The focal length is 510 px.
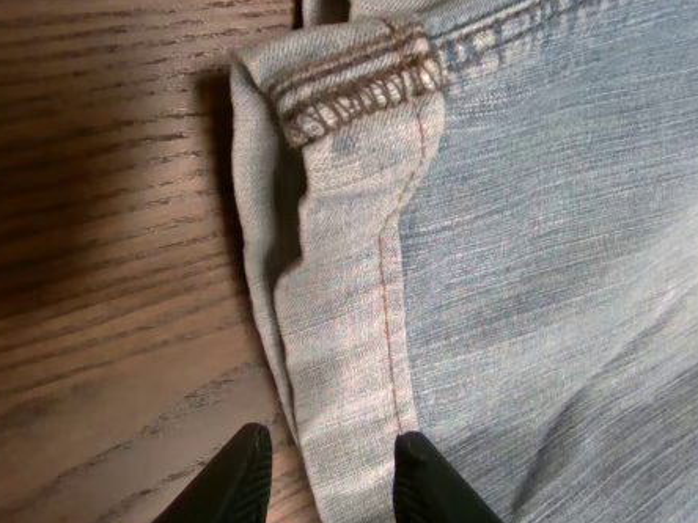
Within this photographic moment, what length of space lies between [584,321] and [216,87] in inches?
5.55

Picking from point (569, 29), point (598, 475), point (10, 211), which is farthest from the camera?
point (598, 475)

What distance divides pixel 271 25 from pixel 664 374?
20.2 centimetres

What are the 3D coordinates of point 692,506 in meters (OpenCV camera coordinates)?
(0.159, 0.114, 0.236)

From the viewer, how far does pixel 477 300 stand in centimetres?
15.5

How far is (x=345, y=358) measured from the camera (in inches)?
5.52

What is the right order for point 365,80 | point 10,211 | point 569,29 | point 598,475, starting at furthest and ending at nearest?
point 598,475
point 569,29
point 365,80
point 10,211

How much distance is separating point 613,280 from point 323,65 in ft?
0.414

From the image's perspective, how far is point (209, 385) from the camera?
0.128 meters

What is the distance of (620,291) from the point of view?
7.16 inches

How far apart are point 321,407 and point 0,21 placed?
11.3 cm

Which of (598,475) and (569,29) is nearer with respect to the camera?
(569,29)

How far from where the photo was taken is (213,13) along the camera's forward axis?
0.108 meters

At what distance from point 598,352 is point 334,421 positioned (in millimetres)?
105

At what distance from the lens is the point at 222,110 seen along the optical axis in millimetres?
114

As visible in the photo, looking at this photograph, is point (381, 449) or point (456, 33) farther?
point (381, 449)

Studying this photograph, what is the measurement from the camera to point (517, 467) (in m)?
0.182

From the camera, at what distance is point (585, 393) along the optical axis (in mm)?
191

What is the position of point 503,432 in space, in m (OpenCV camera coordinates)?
(0.053, 0.059, 0.174)

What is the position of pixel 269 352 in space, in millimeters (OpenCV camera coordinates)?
(-21, 24, 132)

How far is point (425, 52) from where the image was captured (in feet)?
0.417

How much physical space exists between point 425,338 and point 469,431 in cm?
4.0

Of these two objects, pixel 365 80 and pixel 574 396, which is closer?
pixel 365 80
